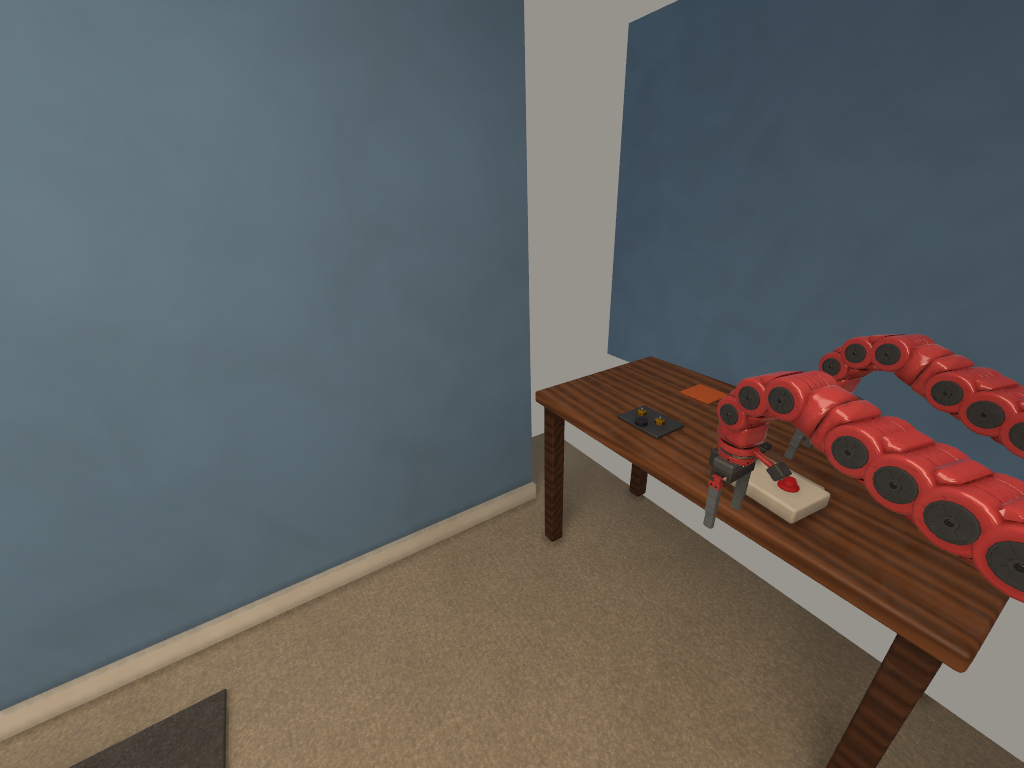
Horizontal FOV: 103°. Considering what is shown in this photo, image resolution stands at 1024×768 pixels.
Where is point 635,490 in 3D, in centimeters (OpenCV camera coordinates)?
(67.3, 58.0, 224.2)

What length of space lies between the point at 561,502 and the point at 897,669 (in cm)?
121.0

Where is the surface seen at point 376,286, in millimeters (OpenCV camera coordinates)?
(-486, -350, 1475)

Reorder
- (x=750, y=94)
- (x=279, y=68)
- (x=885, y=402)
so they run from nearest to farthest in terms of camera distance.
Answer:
(x=279, y=68), (x=885, y=402), (x=750, y=94)

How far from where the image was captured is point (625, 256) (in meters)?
3.75

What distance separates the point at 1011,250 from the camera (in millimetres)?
1850

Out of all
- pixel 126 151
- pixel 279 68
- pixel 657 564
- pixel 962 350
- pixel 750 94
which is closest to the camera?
pixel 126 151

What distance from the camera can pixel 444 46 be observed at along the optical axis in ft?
4.38

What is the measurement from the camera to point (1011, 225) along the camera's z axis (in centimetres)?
183.3

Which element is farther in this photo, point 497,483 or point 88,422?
point 497,483

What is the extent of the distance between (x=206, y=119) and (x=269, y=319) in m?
0.55

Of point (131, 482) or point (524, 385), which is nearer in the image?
point (131, 482)

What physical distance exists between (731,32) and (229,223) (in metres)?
3.13

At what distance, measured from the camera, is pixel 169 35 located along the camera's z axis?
1.01 m

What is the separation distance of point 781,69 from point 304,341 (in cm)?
302.2

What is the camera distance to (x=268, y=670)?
1.48 m

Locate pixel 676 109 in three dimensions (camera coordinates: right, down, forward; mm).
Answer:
(1203, -2008, 3008)

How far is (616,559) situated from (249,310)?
5.763 ft

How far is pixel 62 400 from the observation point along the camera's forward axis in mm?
1135

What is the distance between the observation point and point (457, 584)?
1778 mm

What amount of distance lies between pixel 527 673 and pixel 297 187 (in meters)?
1.77

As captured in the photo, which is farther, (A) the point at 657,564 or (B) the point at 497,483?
(B) the point at 497,483

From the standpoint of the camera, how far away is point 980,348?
6.581 feet
